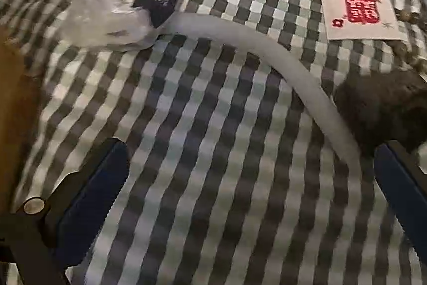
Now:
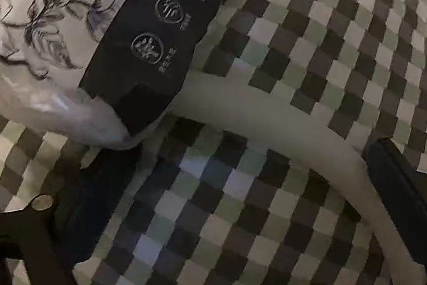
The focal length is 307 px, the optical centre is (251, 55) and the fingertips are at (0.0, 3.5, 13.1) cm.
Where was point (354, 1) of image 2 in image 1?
out of view
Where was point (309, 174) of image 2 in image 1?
[247, 54]
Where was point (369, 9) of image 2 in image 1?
out of view
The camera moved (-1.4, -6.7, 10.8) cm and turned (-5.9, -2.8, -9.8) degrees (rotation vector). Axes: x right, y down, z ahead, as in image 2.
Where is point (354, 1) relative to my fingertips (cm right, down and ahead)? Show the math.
Same point in image 1: out of view, so can't triangulate
Depth by eye: about 14.0 cm
Right of the camera: about 4.9 cm
Down from the camera: about -2.6 cm
Offset = (right, down, depth) - fingertips = (4.9, -2.6, 14.0) - (0.0, 3.5, 13.1) = (4.9, -6.1, 0.9) cm
If I closed now, would that point be between the fingertips? no
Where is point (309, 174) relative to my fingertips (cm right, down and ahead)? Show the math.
Same point in image 1: (247, 54)
Lens distortion: large, but it has little effect on this depth
Corrected for the turn = (247, 54) rotated by (5.9, 2.8, 9.8) degrees = (265, 23)
Shift in y = 23 - 174 = -151 px
Pixels from centre = 23 - 55 = -32 px
Depth = (focal length * move down - pixels from centre * move ahead) / shift = (307 * (-6.7) - (-32) * 10.8) / (-151) = (-2056.9 - (-345.6)) / (-151) = -1711.3 / (-151) = 11.3 cm
Right of the camera: about 2.3 cm
Down from the camera: about 4.7 cm
Offset = (right, down, depth) - fingertips = (2.3, 4.7, 11.3) - (0.0, 3.5, 13.1) = (2.3, 1.2, -1.8) cm
If I closed now, would that point be between the fingertips? maybe
